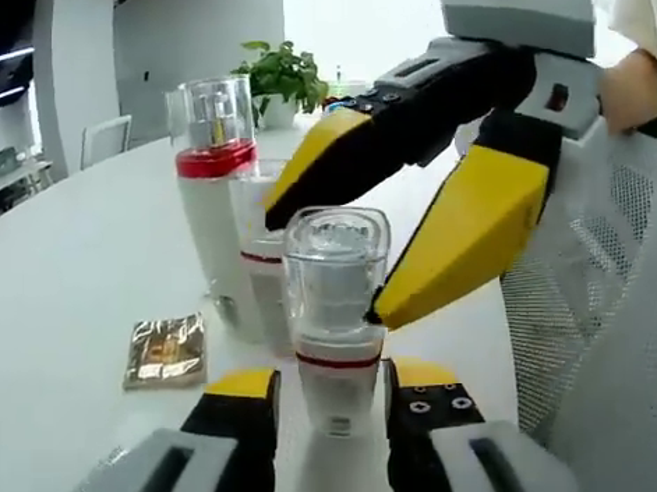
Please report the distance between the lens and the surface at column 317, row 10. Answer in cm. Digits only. 190.2
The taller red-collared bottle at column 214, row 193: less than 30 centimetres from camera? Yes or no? Yes
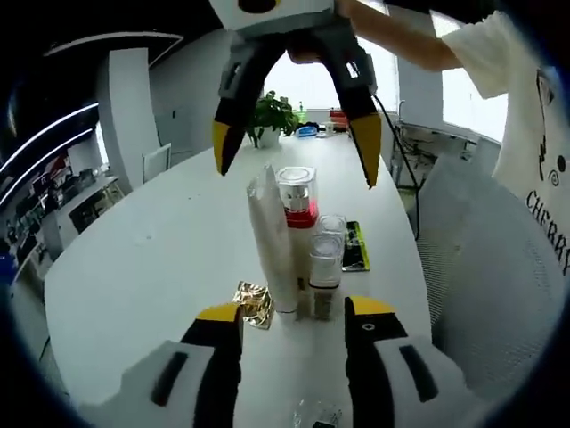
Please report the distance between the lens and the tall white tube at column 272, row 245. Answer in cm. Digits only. 13.0
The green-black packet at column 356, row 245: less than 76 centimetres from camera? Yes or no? Yes
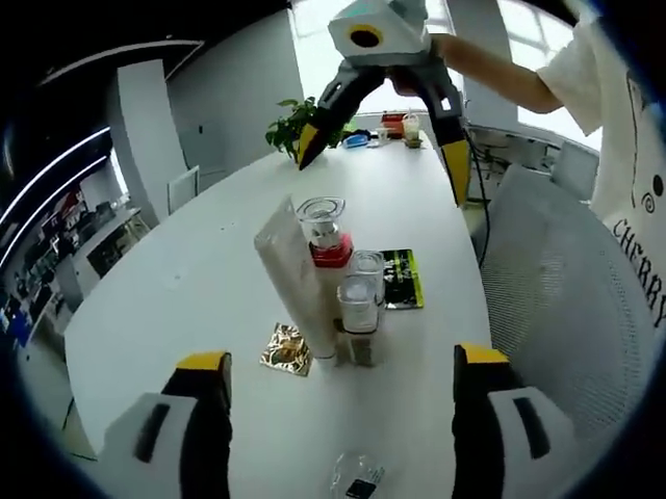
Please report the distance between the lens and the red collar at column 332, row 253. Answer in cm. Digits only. 18.2
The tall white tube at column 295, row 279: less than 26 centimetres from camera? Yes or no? Yes
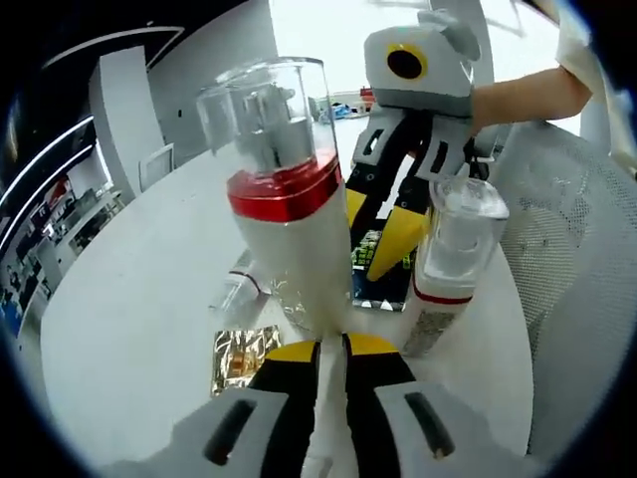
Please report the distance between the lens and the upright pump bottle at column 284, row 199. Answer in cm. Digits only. 6.4
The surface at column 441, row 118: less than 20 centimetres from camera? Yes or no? Yes
